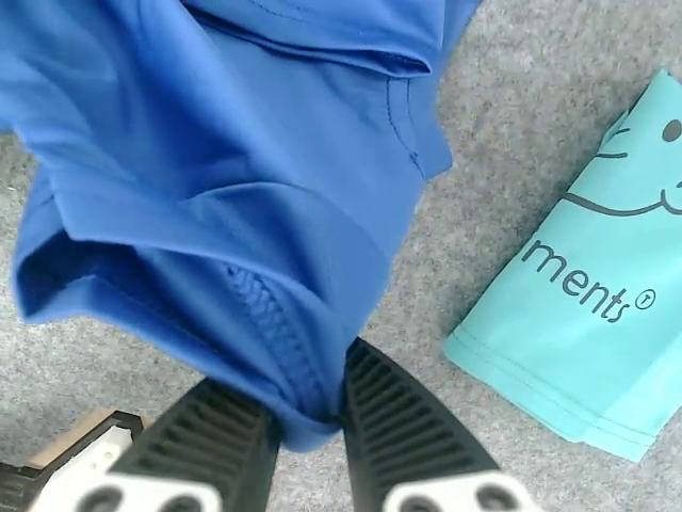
At what distance from the camera does the folded teal shirt seen at x=586, y=289 appear? Answer in millimeters. -> 238 mm.
What distance separates point x=215, y=376 from the camera? Answer in millimeters. -> 103 mm.
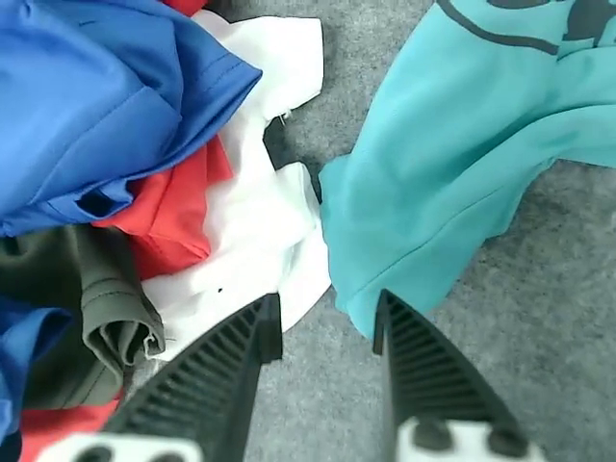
At what distance from the camera does the olive shirt seen at x=88, y=299 appear? Answer in millimeters. -> 164 mm.
What distance separates the red shirt seen at x=168, y=206 from the camera? Answer in millimeters. -> 172 mm.
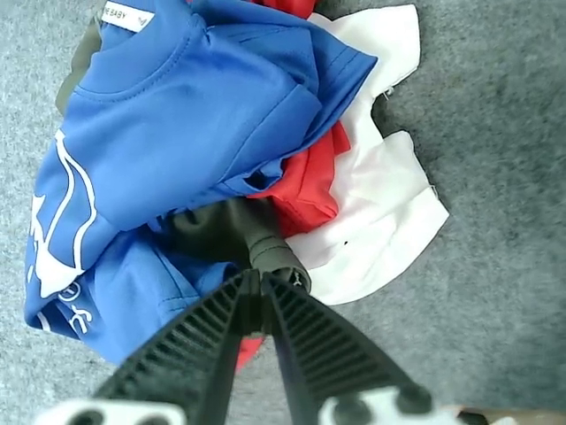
At what distance from the camera does the olive shirt seen at x=234, y=232 appear? Answer in millimeters. -> 222 mm.
What distance separates point x=375, y=290 from the camera? Answer in millimeters. -> 257 mm.
